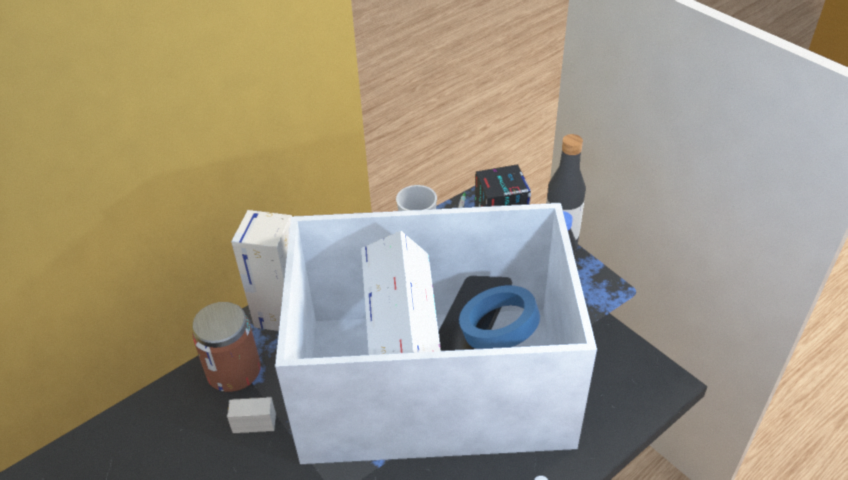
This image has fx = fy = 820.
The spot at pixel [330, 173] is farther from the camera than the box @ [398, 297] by 0.6 m.
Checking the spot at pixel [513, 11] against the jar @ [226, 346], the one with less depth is the jar @ [226, 346].
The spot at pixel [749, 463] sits 1.8 m from the camera.
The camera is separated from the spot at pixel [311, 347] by 1.2 m.
